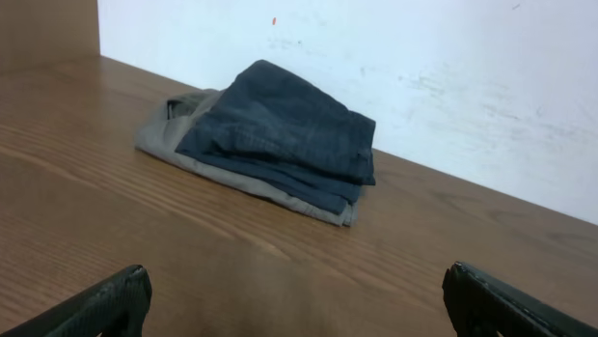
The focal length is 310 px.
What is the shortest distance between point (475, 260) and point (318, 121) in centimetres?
29.0

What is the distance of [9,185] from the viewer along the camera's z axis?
0.308 metres

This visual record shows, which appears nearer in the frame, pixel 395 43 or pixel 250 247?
pixel 250 247

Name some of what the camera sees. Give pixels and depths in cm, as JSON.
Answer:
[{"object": "brown wood-toned panel", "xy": [40, 30], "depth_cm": 51.1}, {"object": "white wall", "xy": [422, 73], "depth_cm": 52.6}]

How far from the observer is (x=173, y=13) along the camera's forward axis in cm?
56.7

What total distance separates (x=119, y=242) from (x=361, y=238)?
25.9 cm

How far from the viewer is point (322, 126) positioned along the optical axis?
475mm

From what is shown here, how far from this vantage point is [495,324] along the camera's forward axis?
0.237 feet

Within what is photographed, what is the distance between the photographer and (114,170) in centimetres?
36.7

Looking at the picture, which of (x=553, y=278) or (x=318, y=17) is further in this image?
(x=318, y=17)

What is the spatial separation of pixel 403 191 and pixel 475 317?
440 millimetres

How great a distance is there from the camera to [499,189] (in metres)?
0.593

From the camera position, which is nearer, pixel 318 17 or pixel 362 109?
pixel 318 17

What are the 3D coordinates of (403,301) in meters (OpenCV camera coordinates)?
(0.106, 0.135, 0.317)

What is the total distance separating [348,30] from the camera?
1.703 ft

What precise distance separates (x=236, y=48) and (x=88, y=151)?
1.019ft

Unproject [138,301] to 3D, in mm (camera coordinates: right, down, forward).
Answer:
(-46, 38, 88)

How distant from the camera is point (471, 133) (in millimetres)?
555
